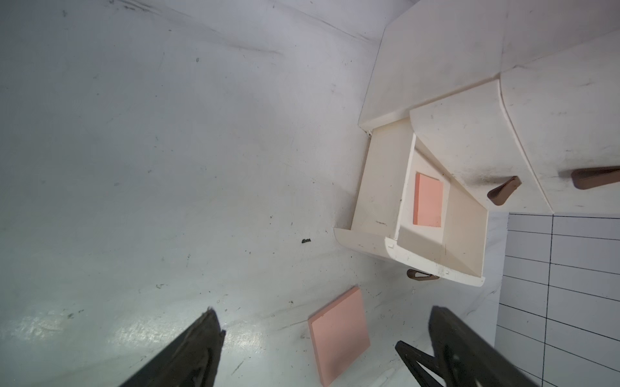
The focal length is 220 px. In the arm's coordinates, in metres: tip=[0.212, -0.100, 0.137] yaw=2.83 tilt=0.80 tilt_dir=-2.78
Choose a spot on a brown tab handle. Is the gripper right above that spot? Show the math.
Brown tab handle: pixel (498, 195)
Where the gripper would land: (233, 254)
Error right in the picture ≈ 0.255 m
Error up in the picture ≈ 0.046 m
Picture right, in the arm's axes = (cos(yaw), sin(yaw)) = (cos(2.83), sin(2.83)) = (-0.952, 0.307)
Picture up, in the arm's axes = (-sin(yaw), cos(yaw)) = (-0.307, -0.952)
Move = error right × picture right + error up × picture up = 0.255 × (-0.952, 0.307) + 0.046 × (-0.307, -0.952) = (-0.257, 0.034) m
New position = tip + move = (0.212, -0.100) + (-0.257, 0.034) = (-0.045, -0.066) m
Length of the move = √((-0.257)² + 0.034²) = 0.259 m
Lined up (within 0.02 m)? 0.259 ≥ 0.02, so no
